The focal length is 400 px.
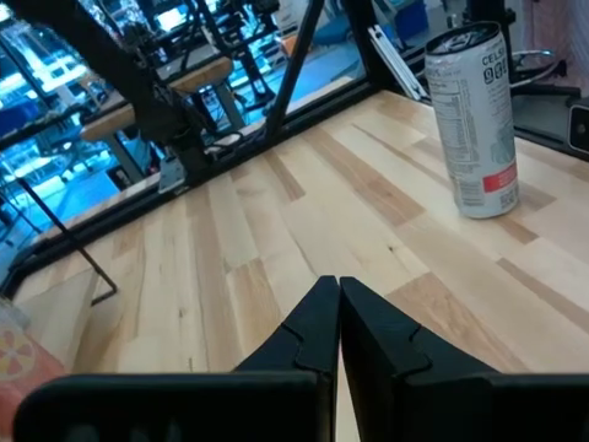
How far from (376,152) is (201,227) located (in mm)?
259

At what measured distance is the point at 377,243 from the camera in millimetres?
387

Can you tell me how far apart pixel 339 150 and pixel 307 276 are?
25.5cm

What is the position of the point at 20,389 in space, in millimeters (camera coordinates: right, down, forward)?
(-195, 120, 280)

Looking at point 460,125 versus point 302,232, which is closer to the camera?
point 460,125

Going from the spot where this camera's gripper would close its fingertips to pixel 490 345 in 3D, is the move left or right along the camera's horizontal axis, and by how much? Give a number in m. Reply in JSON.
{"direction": "right", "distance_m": 0.120}

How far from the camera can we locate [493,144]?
31.1 centimetres

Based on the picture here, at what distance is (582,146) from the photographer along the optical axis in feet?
1.17

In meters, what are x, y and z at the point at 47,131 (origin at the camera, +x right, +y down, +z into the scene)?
(-1.877, -0.675, 3.019)

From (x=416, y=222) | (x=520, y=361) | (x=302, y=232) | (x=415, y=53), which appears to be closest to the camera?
(x=520, y=361)

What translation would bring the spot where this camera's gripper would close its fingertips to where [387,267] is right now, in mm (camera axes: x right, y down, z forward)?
(72, 21, 248)

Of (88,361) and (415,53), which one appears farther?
(415,53)

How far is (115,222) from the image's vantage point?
2.197 ft

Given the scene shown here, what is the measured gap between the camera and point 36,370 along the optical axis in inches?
11.67

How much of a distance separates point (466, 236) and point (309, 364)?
32.5cm

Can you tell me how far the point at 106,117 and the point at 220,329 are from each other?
5.095 ft

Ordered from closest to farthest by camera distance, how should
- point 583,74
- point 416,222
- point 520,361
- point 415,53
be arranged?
point 520,361, point 416,222, point 415,53, point 583,74

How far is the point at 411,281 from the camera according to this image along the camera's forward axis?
333 millimetres

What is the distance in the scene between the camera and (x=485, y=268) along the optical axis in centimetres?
31.4

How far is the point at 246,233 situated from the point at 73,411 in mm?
463

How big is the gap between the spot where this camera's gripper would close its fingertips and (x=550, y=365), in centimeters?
20.6

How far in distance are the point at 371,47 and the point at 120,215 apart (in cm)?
50.6

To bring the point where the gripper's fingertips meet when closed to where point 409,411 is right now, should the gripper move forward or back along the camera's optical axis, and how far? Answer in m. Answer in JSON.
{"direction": "back", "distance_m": 0.054}

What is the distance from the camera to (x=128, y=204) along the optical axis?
70.0cm

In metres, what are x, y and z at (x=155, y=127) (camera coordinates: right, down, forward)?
(-0.222, -0.150, 0.636)

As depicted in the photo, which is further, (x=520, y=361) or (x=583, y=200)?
(x=583, y=200)

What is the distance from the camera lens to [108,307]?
1.595 feet
